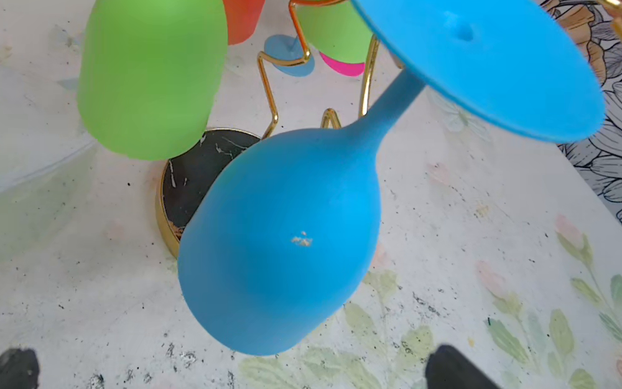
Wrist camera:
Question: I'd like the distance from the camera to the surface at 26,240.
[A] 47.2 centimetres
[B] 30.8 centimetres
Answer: [B] 30.8 centimetres

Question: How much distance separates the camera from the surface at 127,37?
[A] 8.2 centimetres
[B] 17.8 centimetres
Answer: [B] 17.8 centimetres

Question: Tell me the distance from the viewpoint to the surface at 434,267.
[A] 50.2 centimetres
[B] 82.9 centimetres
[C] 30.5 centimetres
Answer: [A] 50.2 centimetres

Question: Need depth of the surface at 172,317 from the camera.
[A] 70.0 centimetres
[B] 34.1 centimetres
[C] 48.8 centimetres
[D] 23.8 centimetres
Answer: [B] 34.1 centimetres

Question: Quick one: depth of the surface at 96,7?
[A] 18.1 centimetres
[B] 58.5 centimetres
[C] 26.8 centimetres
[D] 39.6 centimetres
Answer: [A] 18.1 centimetres

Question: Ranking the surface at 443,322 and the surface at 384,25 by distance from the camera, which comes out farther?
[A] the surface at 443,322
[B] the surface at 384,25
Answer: [A] the surface at 443,322

